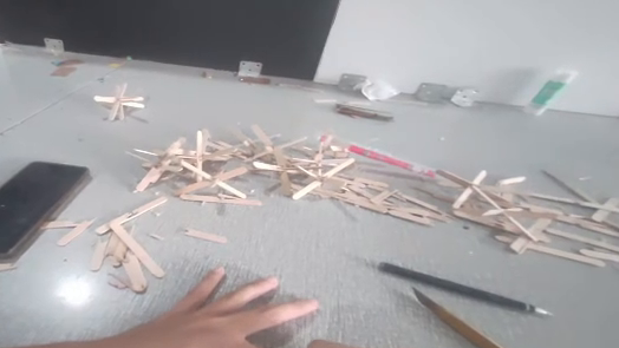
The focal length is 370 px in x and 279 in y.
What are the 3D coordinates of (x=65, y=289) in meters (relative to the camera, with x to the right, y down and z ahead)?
(-0.199, 0.129, 0.270)

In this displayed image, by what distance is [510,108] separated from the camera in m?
0.83

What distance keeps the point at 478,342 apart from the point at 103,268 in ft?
1.02

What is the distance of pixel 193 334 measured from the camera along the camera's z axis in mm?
228

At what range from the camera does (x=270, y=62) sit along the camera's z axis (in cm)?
78.7

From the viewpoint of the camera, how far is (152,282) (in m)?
0.30

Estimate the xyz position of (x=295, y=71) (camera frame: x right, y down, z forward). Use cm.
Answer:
(-3.3, -29.2, 80.0)

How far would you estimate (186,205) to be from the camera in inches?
15.33

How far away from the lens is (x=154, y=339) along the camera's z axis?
0.22 m

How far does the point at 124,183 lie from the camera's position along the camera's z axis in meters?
0.40

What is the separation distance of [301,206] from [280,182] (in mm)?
50

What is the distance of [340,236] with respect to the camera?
1.324ft

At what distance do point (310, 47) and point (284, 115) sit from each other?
0.796 ft

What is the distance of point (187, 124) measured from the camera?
55.6 centimetres

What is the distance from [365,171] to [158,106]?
365 millimetres

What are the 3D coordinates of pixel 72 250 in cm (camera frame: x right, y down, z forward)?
(-21.6, 9.5, 30.2)
